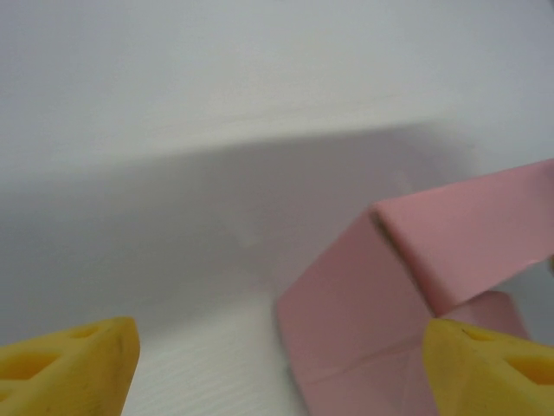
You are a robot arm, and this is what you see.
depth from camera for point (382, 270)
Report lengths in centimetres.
Close to 10.5 cm.

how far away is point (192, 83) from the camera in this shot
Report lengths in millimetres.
Depth: 209 mm.

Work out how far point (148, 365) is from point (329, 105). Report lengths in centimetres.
About 20.1 cm, straight-line.

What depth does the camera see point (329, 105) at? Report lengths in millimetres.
250 mm from the camera.

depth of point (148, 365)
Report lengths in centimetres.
15.2 cm or so.

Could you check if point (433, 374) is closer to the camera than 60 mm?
No

